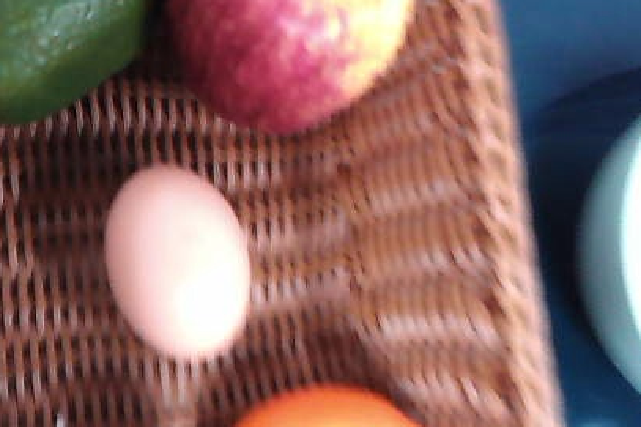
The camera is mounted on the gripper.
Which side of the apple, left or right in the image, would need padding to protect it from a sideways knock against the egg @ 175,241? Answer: left
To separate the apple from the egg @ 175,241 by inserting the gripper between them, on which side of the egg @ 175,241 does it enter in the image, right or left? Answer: right
